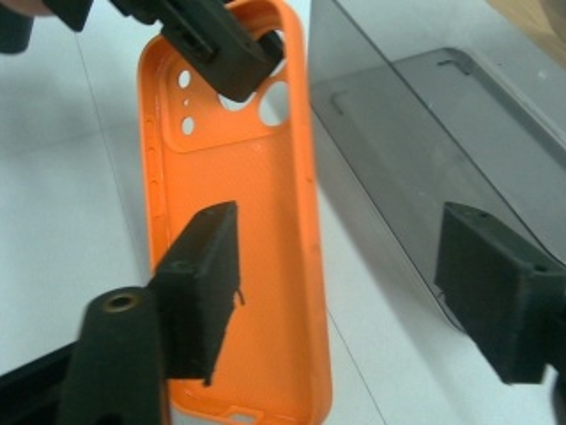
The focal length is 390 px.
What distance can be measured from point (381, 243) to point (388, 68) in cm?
11.0

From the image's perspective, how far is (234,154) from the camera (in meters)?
0.15

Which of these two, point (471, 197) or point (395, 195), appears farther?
point (395, 195)

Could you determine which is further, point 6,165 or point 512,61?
point 512,61

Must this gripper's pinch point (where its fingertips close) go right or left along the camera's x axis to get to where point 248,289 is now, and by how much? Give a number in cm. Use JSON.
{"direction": "left", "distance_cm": 2.8}

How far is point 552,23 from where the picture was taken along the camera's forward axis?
1.158 ft

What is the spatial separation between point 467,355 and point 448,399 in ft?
0.09

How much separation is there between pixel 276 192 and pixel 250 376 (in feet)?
0.25

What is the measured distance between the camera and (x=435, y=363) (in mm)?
208

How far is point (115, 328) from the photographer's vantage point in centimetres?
6.0

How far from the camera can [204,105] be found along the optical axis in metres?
0.16

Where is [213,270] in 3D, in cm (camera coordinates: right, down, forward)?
(-1.3, 1.1, 7.5)

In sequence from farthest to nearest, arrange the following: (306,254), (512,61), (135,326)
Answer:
(512,61) → (306,254) → (135,326)

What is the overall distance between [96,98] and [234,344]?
0.780ft

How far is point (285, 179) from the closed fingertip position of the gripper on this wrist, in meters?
0.04

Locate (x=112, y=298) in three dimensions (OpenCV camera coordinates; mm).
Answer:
(-29, 15, 67)

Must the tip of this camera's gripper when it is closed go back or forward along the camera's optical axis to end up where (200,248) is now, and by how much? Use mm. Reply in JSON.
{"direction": "back", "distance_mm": 36}

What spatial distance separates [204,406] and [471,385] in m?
0.14

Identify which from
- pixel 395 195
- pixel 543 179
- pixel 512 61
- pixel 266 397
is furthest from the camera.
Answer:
pixel 512 61

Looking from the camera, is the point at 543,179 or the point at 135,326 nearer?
the point at 135,326

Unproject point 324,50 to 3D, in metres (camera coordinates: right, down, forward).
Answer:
(0.027, -0.103, 0.242)

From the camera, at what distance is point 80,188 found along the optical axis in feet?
0.86

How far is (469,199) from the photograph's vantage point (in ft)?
0.53

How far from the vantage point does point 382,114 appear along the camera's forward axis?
0.20 metres

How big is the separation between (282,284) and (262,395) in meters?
0.05

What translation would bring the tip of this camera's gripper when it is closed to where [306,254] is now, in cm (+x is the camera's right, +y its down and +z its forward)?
(-0.7, 0.7, 1.1)

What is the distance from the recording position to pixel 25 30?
19.3 cm
